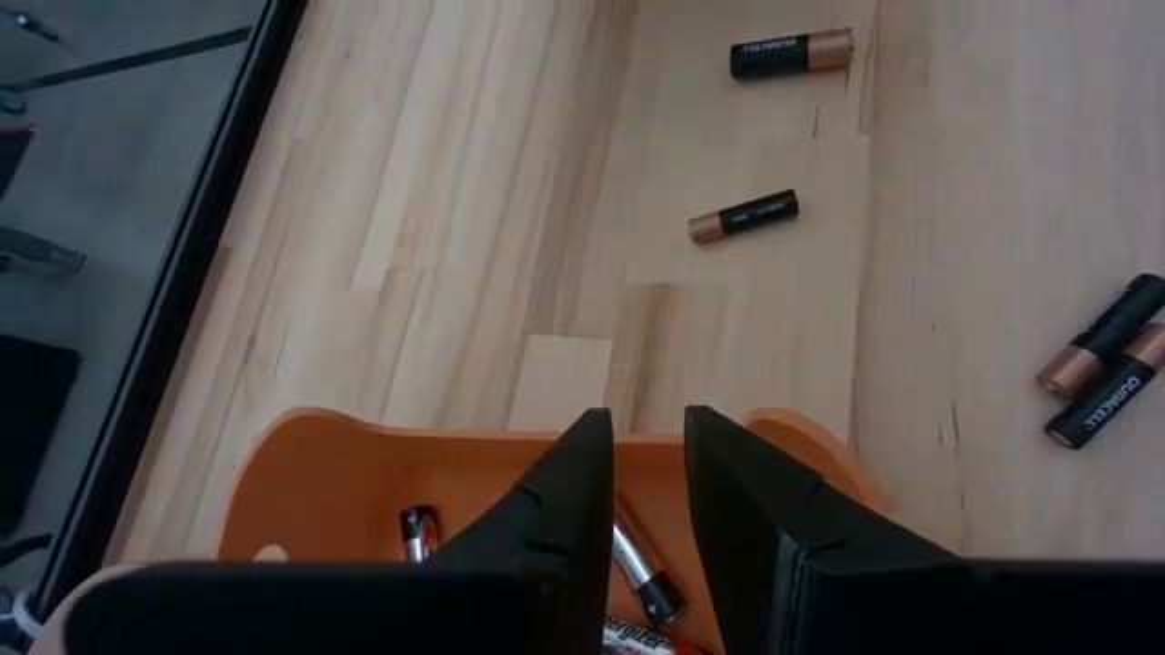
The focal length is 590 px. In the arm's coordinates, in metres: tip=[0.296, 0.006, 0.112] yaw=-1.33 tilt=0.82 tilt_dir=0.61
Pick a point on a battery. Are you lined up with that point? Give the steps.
Battery: at (1111, 392)
Where the gripper would land if lowered vertically: (735, 505)
Gap right in the picture ≈ 0.112 m
Gap up in the picture ≈ 0.023 m
Picture right, in the arm's axes = (cos(yaw), sin(yaw)) = (cos(-1.33), sin(-1.33)) = (0.238, -0.971)
Picture up, in the arm's axes = (-sin(yaw), cos(yaw)) = (0.971, 0.238)
Move = gap right * picture right + gap up * picture up = 0.112 * (0.238, -0.971) + 0.023 * (0.971, 0.238) = (0.049, -0.103) m
Goal = tip + move = (0.296, 0.006) + (0.049, -0.103) = (0.345, -0.097) m
Length of the move = sqrt(0.049^2 + (-0.103)^2) = 0.114 m
Lined up (within 0.02 m)? 0.114 >= 0.02, so no
